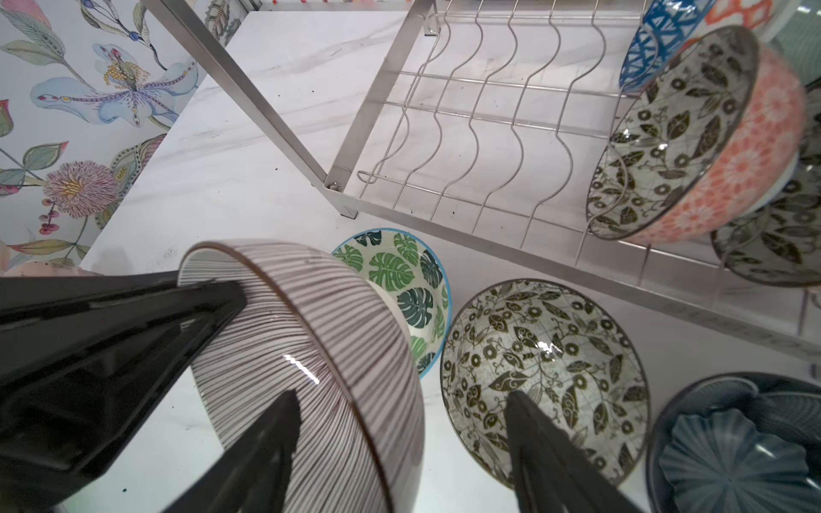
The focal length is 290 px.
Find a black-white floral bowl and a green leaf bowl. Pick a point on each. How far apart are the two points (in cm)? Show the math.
Black-white floral bowl: at (555, 364), depth ≈ 21.5 cm
Green leaf bowl: at (400, 275), depth ≈ 27.1 cm
Difference in the image plane ≈ 13.0 cm
Depth difference = 27.1 − 21.5 = 5.6 cm
Straight-line distance = √(difference in the image plane² + depth difference²) = √(13.0² + 5.6²) = 14.2 cm
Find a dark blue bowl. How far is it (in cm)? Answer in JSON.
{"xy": [733, 443], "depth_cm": 17.1}
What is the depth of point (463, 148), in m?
0.312
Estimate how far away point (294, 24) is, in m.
0.503
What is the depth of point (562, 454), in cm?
6.6
